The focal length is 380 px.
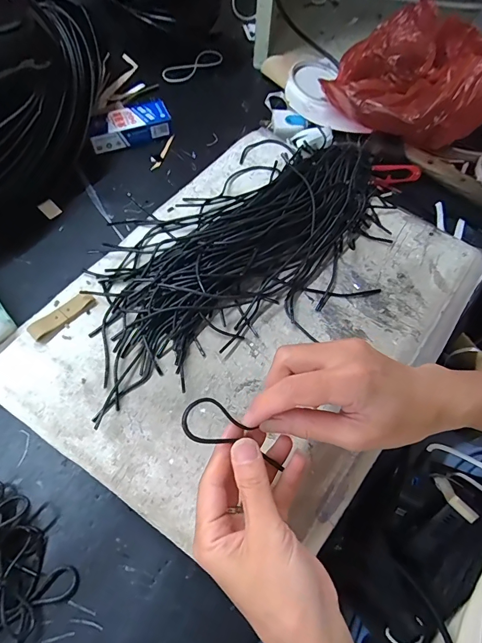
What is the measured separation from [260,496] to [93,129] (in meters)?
0.465

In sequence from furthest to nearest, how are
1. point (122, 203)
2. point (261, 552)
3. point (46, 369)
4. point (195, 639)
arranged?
point (122, 203)
point (46, 369)
point (195, 639)
point (261, 552)

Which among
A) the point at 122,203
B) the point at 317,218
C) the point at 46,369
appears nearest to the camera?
the point at 46,369

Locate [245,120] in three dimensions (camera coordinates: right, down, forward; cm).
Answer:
(0.6, -27.3, 53.5)

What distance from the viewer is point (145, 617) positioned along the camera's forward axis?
0.840 ft

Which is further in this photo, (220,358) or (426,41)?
(426,41)

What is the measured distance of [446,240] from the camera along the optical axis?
0.408 meters

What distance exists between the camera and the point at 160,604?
260mm

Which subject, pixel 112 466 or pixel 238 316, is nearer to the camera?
pixel 112 466

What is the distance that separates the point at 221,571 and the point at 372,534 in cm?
20.5

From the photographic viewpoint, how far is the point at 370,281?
37.9 cm

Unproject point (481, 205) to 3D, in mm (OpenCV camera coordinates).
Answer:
(283, -134, 452)

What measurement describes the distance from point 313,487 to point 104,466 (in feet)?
0.530

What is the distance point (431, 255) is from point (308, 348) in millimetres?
235

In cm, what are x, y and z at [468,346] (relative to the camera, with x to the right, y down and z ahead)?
(26.8, 3.0, 44.3)

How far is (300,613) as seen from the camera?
0.602 feet

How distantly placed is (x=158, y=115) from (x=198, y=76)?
13.9 centimetres

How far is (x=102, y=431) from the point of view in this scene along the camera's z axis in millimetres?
296

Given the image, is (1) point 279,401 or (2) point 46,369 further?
(2) point 46,369

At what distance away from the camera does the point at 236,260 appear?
352 millimetres

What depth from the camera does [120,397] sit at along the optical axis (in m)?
0.310

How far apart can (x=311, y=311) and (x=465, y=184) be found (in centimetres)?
27.1

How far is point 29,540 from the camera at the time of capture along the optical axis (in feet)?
0.908
